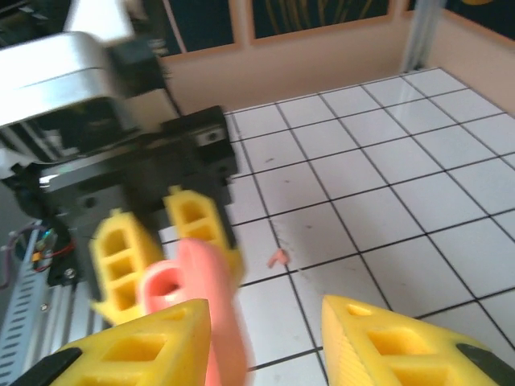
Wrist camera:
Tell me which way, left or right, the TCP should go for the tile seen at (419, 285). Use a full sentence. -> To reach the tile seen at (419, 285), the hand has to go right.
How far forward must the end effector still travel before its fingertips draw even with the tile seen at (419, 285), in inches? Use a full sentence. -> The axial distance from the jaws to the tile seen at (419, 285) is 9.2 inches.
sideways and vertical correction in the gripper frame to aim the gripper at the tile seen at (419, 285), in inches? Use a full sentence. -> Aligning the claw with the tile seen at (419, 285) in the end effector's frame takes 7.8 inches to the right and 7.9 inches down.
